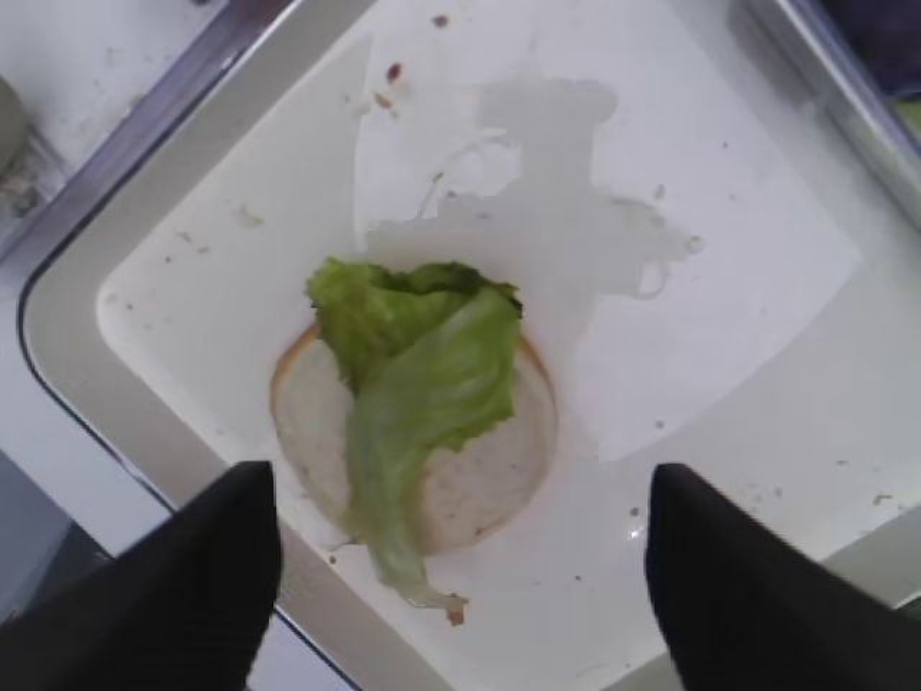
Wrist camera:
Relative to the gripper, how far over to the left or right is the crinkly green lettuce leaf near (423, 383)? (in cm) Just the number. Count right as positive. -1.1
the depth at the cream tray near (159, 418)? (in cm) Just the number. 24.9
Camera-to-crinkly green lettuce leaf near (423, 383) range? (in cm) Just the number. 19.3
